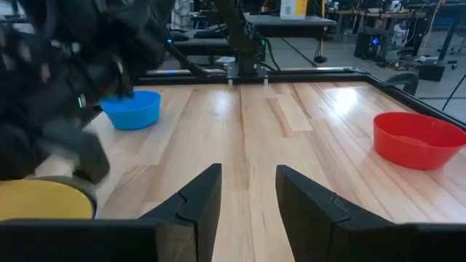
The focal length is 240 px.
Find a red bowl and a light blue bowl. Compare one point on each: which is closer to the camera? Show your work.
Red bowl: at (405, 142), depth ≈ 33.4 cm
Light blue bowl: at (132, 112), depth ≈ 45.6 cm
Comparison: 33.4 < 45.6
Answer: red bowl
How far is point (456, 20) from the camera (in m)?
3.334
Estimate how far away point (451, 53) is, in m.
3.771
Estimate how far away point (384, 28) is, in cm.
397.7
